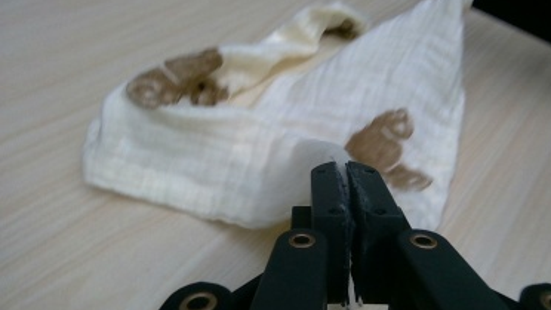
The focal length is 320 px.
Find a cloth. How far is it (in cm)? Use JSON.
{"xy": [215, 157], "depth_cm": 18.5}
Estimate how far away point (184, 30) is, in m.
0.279
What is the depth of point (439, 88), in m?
0.225
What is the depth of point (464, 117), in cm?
25.0
